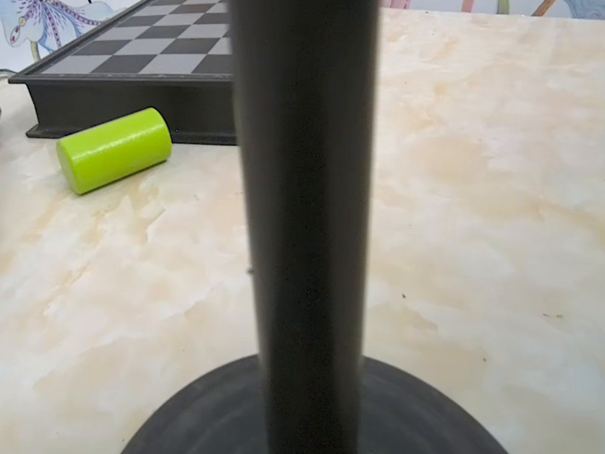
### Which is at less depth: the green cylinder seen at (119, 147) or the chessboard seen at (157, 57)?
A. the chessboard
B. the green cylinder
B. the green cylinder

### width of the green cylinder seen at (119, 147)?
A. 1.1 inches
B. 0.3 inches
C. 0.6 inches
A. 1.1 inches

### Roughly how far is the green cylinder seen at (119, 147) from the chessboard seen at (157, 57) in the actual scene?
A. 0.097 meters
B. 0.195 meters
A. 0.097 meters

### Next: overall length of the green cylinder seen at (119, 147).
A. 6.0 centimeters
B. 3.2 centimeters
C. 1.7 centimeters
A. 6.0 centimeters

